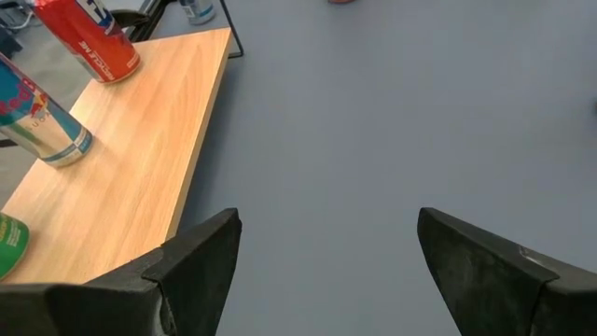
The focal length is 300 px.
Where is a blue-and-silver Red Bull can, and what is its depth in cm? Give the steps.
Location: (38, 125)
Opposite edges: (11, 139), (48, 97)
Span in pixels = √((48 - 11)² + (139 - 97)²) = 56 px
Physical span ≈ 5.1 cm
Distance = focal length · physical span / span in pixels = 300 · 5.1 / 56 = 27.3 cm
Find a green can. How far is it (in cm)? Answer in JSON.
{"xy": [13, 229], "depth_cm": 25.3}
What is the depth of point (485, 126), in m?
0.314
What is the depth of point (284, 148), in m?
0.347
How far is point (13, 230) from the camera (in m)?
0.252
